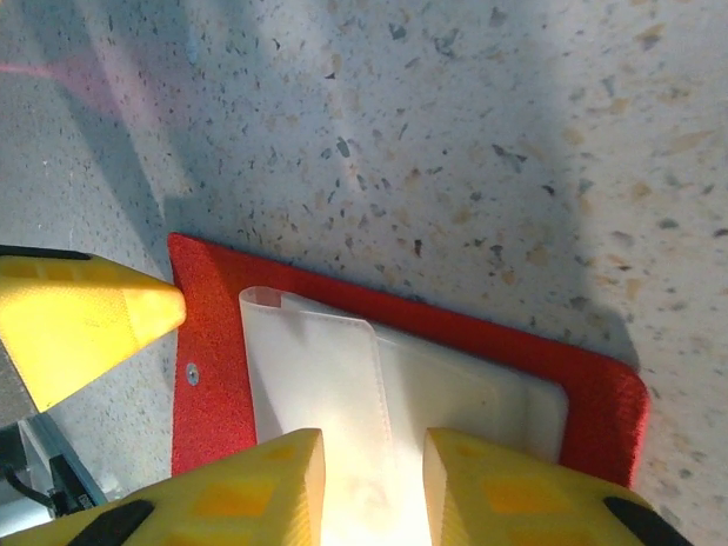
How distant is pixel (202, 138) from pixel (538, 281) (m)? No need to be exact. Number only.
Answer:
0.11
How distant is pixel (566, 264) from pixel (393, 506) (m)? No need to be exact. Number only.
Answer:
0.07
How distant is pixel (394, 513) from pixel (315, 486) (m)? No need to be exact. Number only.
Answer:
0.03
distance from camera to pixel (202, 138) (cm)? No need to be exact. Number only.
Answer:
15
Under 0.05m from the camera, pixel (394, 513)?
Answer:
no
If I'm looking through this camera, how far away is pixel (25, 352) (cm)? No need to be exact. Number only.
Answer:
14
